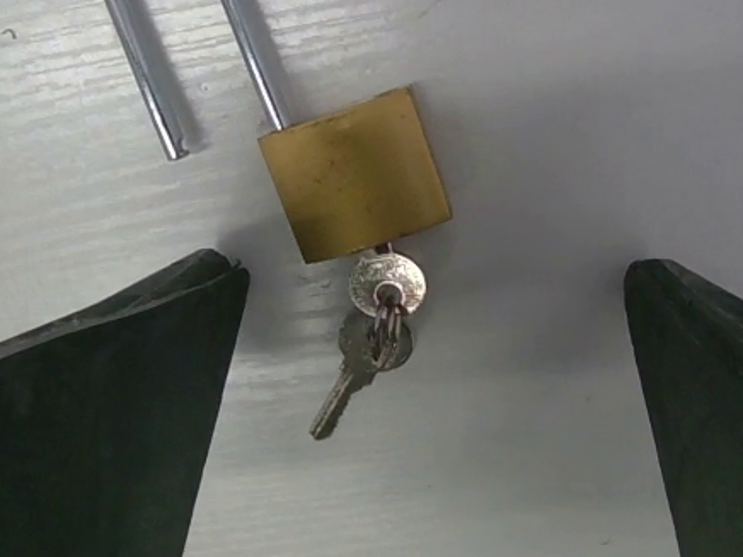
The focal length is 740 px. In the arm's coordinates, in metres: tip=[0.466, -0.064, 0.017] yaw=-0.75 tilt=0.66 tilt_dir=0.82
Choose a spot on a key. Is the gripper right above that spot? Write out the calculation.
Key: at (375, 351)
Going straight down, the gripper lands at: (430, 260)
Gap right in the picture ≈ -0.012 m
Gap up in the picture ≈ -0.021 m
Picture right, in the arm's axes = (cos(yaw), sin(yaw)) = (cos(-0.75), sin(-0.75)) = (0.732, -0.682)
Picture up, in the arm's axes = (-sin(yaw), cos(yaw)) = (0.682, 0.732)
Move = gap right * picture right + gap up * picture up = -0.012 * (0.732, -0.682) + (-0.021) * (0.682, 0.732) = (-0.023, -0.007) m
Goal = tip + move = (0.466, -0.064) + (-0.023, -0.007) = (0.443, -0.071) m
Length of the move = sqrt((-0.023)^2 + (-0.007)^2) = 0.024 m
Lined up (within 0.02 m)? 0.024 >= 0.02, so no
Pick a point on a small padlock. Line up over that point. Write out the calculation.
Small padlock: at (350, 160)
Going straight down, the gripper lands at: (430, 260)
Gap right in the picture ≈ -0.015 m
Gap up in the picture ≈ 0.022 m
Picture right, in the arm's axes = (cos(yaw), sin(yaw)) = (cos(-0.75), sin(-0.75)) = (0.732, -0.682)
Picture up, in the arm's axes = (-sin(yaw), cos(yaw)) = (0.682, 0.732)
Move = gap right * picture right + gap up * picture up = -0.015 * (0.732, -0.682) + 0.022 * (0.682, 0.732) = (0.004, 0.026) m
Goal = tip + move = (0.466, -0.064) + (0.004, 0.026) = (0.470, -0.038) m
Length of the move = sqrt(0.004^2 + 0.026^2) = 0.026 m
Lined up before moving (within 0.02 m)? 0.026 >= 0.02, so no
